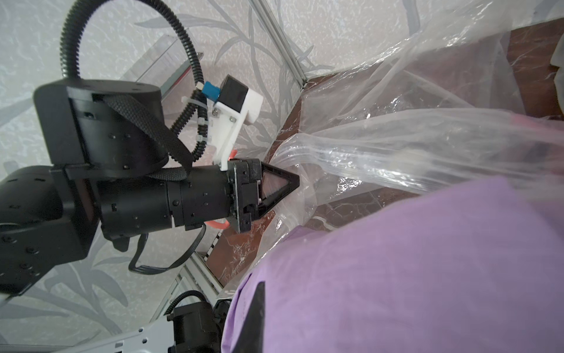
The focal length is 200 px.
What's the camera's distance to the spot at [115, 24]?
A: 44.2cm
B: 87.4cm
A
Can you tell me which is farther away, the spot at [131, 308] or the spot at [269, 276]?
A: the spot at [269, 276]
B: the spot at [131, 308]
B
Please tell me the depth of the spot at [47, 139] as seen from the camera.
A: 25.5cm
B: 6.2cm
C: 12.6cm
C
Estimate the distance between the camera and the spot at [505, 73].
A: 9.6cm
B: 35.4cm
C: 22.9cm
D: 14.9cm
B
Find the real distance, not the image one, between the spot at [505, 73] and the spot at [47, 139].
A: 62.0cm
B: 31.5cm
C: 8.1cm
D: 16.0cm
A
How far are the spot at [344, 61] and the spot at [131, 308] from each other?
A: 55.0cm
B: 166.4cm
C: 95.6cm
C
